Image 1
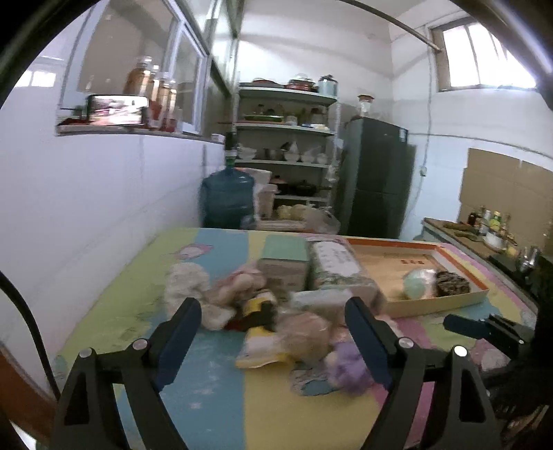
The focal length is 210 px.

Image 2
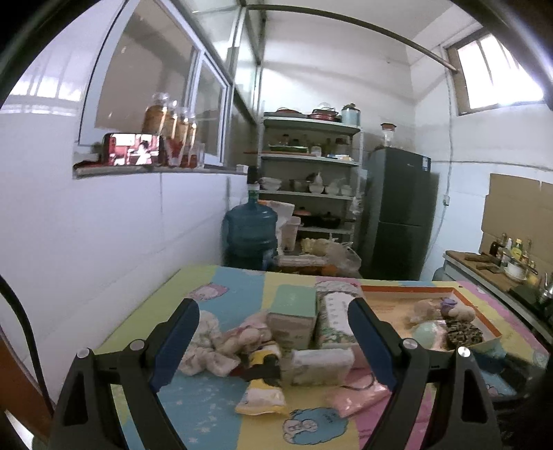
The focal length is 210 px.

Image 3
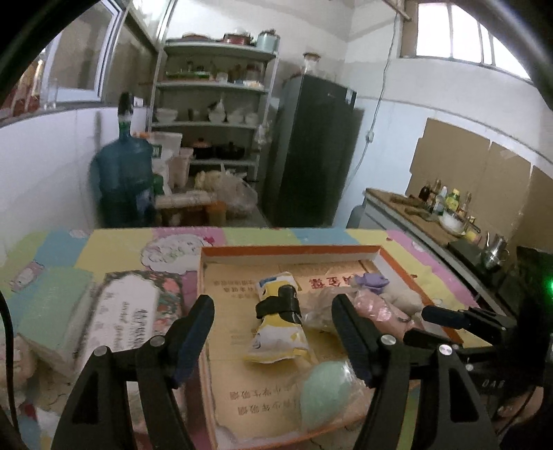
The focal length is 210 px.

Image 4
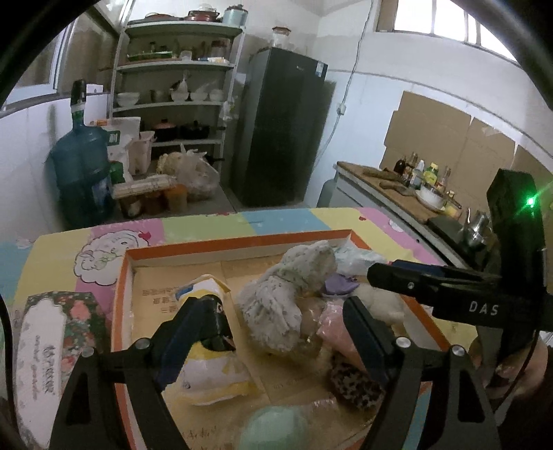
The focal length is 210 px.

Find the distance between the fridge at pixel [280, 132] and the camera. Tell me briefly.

Close to 1.629 meters.

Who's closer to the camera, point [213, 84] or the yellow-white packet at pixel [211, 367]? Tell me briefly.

The yellow-white packet at pixel [211, 367] is the nearer one.

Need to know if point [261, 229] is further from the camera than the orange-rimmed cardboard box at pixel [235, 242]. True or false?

true

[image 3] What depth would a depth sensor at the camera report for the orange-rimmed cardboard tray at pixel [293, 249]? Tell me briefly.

Depth: 0.294 meters.

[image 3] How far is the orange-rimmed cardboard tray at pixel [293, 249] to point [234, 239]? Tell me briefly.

The distance is about 0.105 meters.

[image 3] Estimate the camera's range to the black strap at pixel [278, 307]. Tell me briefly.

Depth: 0.189 meters.

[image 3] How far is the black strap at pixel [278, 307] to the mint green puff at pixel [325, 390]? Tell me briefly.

Around 0.088 meters.

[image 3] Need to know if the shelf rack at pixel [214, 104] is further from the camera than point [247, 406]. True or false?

true

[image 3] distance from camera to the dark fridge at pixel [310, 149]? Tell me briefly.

It's roughly 1.711 meters from the lens.

